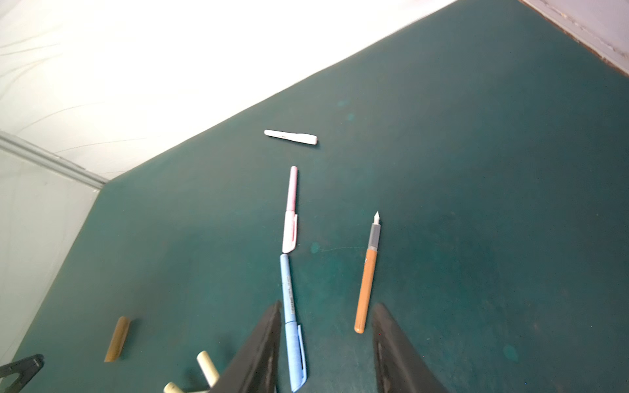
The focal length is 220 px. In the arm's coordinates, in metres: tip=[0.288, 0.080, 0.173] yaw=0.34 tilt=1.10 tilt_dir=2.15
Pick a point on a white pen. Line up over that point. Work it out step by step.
White pen: at (291, 137)
Spot straight below the gripper: (393, 331)
Gap right in the picture ≈ -0.130 m
Gap up in the picture ≈ 0.291 m
Picture right, in the arm's axes = (cos(yaw), sin(yaw)) = (cos(0.34), sin(0.34)) = (0.943, 0.333)
Picture up, in the arm's axes = (-sin(yaw), cos(yaw)) = (-0.333, 0.943)
Move = gap right × picture right + gap up × picture up = -0.130 × (0.943, 0.333) + 0.291 × (-0.333, 0.943) = (-0.219, 0.231) m
New position = tip + move = (0.288, 0.080) + (-0.219, 0.231) = (0.069, 0.311) m
Distance to move = √((-0.219)² + 0.231²) = 0.318 m
Lined up before the move (within 0.02 m)? 0.318 ≥ 0.02, so no
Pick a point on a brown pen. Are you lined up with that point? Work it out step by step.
Brown pen: at (365, 282)
Spot straight below the gripper: (393, 331)
Gap right in the picture ≈ -0.022 m
Gap up in the picture ≈ 0.044 m
Picture right, in the arm's axes = (cos(yaw), sin(yaw)) = (cos(0.34), sin(0.34)) = (0.943, 0.333)
Picture up, in the arm's axes = (-sin(yaw), cos(yaw)) = (-0.333, 0.943)
Move = gap right × picture right + gap up × picture up = -0.022 × (0.943, 0.333) + 0.044 × (-0.333, 0.943) = (-0.035, 0.034) m
New position = tip + move = (0.288, 0.080) + (-0.035, 0.034) = (0.253, 0.114) m
Distance to move = √((-0.035)² + 0.034²) = 0.049 m
Lined up (within 0.02 m)? 0.049 ≥ 0.02, so no
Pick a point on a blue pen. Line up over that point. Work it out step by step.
Blue pen: at (289, 299)
Spot straight below the gripper: (393, 331)
Gap right in the picture ≈ -0.116 m
Gap up in the picture ≈ 0.034 m
Picture right, in the arm's axes = (cos(yaw), sin(yaw)) = (cos(0.34), sin(0.34)) = (0.943, 0.333)
Picture up, in the arm's axes = (-sin(yaw), cos(yaw)) = (-0.333, 0.943)
Move = gap right × picture right + gap up × picture up = -0.116 × (0.943, 0.333) + 0.034 × (-0.333, 0.943) = (-0.121, -0.007) m
New position = tip + move = (0.288, 0.080) + (-0.121, -0.007) = (0.167, 0.073) m
Distance to move = √((-0.121)² + (-0.007)²) = 0.121 m
Lined up before the move (within 0.02 m)? 0.121 ≥ 0.02, so no
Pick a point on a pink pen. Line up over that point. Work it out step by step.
Pink pen: at (291, 210)
Spot straight below the gripper: (393, 331)
Gap right in the picture ≈ -0.123 m
Gap up in the picture ≈ 0.148 m
Picture right, in the arm's axes = (cos(yaw), sin(yaw)) = (cos(0.34), sin(0.34)) = (0.943, 0.333)
Picture up, in the arm's axes = (-sin(yaw), cos(yaw)) = (-0.333, 0.943)
Move = gap right × picture right + gap up × picture up = -0.123 × (0.943, 0.333) + 0.148 × (-0.333, 0.943) = (-0.165, 0.099) m
New position = tip + move = (0.288, 0.080) + (-0.165, 0.099) = (0.123, 0.179) m
Distance to move = √((-0.165)² + 0.099²) = 0.192 m
Lined up before the move (within 0.02 m)? 0.192 ≥ 0.02, so no
